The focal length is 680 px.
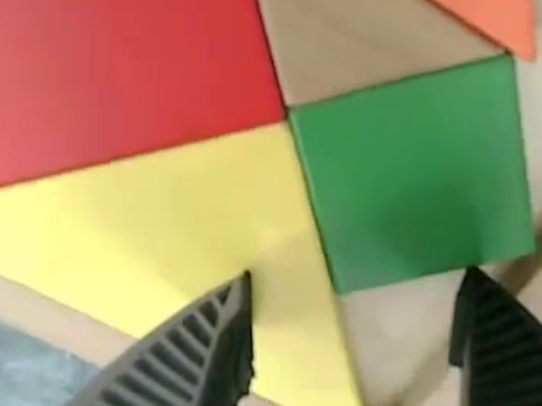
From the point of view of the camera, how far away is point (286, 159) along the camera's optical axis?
0.344ft

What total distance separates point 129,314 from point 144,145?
0.110 feet

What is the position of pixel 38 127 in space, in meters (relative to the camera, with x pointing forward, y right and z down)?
(0.105, -0.035, -0.011)

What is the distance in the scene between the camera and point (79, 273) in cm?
11.8

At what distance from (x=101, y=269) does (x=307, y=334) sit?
0.124 ft

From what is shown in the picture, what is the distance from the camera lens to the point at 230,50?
97mm

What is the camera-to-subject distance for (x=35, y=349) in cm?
13.3

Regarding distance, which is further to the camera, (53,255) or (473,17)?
(53,255)

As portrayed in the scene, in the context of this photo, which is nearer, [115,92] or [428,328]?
[115,92]

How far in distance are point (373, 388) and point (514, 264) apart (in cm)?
3.8

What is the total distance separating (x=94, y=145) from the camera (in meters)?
0.11

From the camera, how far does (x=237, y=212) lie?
111 millimetres

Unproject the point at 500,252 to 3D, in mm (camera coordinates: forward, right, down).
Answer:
(111, 38, 8)

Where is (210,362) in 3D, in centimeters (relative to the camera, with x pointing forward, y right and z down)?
(10.1, -0.9, 2.3)

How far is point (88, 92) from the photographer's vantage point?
0.333ft

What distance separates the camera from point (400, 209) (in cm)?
10.8

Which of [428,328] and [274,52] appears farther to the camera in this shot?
[428,328]

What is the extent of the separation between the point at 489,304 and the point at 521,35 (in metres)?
0.04

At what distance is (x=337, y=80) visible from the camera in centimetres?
9.8
